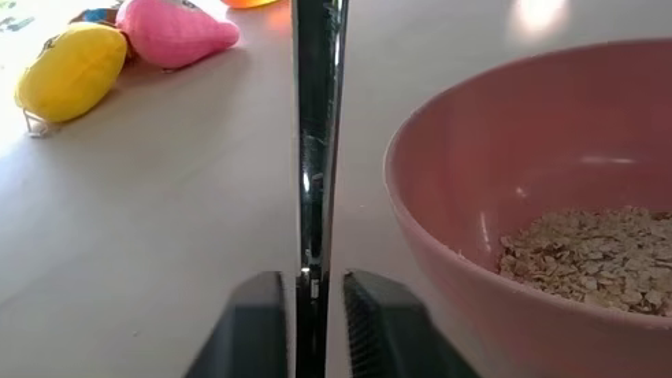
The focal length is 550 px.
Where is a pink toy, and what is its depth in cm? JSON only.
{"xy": [170, 33], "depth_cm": 43.2}
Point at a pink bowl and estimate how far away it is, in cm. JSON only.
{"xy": [474, 136], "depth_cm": 18.3}
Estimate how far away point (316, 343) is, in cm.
10.0
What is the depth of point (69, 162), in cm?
36.4
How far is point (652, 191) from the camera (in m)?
0.177
